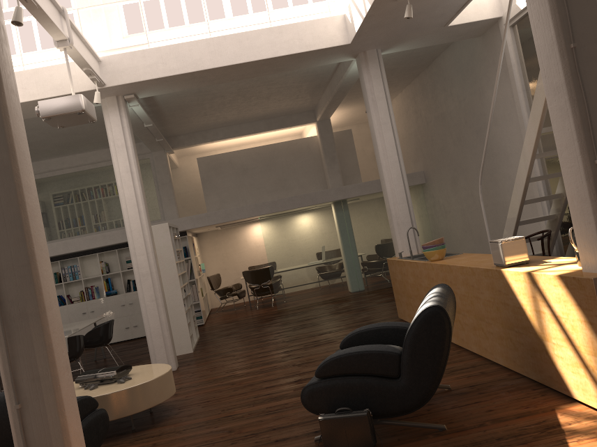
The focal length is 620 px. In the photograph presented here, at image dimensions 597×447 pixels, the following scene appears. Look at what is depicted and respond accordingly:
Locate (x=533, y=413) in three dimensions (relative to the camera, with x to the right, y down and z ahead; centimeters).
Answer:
(207, 168, 552)

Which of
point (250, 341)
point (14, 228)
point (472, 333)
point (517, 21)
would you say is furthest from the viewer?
point (250, 341)

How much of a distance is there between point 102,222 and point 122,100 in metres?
7.02

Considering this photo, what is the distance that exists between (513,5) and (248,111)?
295 inches

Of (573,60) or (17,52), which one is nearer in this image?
(573,60)

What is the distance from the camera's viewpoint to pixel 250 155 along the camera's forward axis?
1805 centimetres

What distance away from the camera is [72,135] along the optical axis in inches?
577

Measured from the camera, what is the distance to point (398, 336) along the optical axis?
6.64 m

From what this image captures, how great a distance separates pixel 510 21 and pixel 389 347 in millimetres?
7424

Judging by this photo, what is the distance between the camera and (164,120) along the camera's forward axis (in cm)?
1505

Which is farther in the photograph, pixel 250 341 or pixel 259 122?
pixel 259 122

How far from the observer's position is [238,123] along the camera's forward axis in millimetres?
17363

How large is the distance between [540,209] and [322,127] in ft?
26.4

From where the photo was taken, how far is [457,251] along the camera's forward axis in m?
15.6

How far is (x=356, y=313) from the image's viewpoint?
44.3ft

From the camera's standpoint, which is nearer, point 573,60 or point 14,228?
point 14,228

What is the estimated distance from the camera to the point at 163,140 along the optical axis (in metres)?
15.5

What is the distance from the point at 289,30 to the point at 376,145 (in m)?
2.63

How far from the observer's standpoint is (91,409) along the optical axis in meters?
6.14

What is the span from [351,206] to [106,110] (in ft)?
26.6

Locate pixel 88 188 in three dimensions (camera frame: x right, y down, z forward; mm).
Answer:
(-5913, -991, 17204)

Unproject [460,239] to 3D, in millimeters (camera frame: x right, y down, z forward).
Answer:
(3964, 401, 15278)

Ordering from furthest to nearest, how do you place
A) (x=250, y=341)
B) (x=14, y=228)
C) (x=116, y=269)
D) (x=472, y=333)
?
(x=116, y=269)
(x=250, y=341)
(x=472, y=333)
(x=14, y=228)
